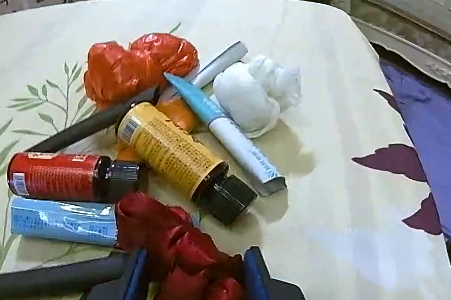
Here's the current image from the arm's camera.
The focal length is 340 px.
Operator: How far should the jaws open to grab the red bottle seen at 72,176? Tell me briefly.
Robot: The red bottle seen at 72,176: about 2.3cm.
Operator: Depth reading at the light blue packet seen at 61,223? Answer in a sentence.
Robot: The depth is 14.0cm.
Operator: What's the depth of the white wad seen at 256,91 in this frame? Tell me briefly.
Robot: Depth: 16.1cm.
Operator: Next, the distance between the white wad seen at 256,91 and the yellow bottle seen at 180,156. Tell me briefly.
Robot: Close to 5.3cm.
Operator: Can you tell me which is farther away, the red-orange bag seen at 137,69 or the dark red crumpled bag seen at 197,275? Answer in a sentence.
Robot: It's the red-orange bag.
